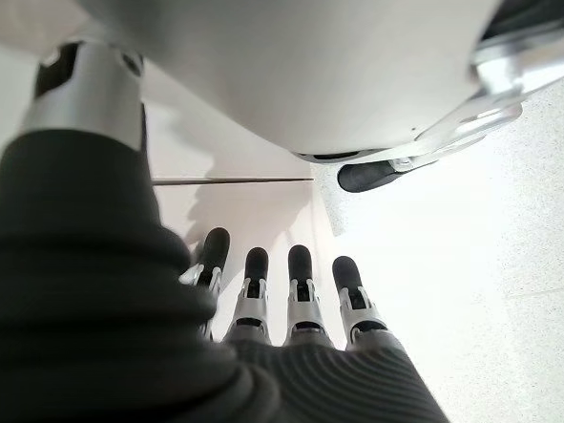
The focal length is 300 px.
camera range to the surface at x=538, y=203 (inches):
21.2
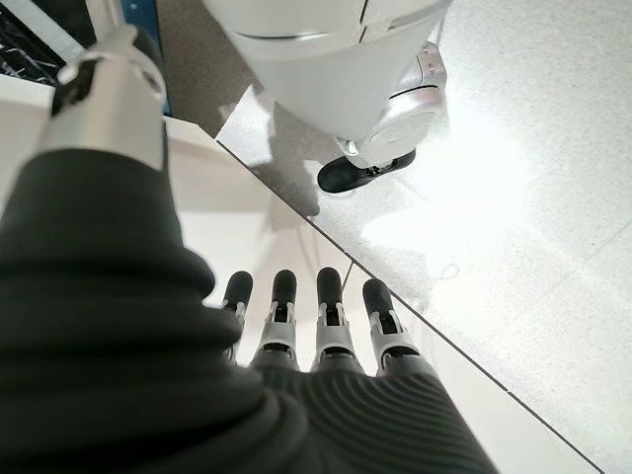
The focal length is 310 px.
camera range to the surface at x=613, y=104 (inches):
20.0
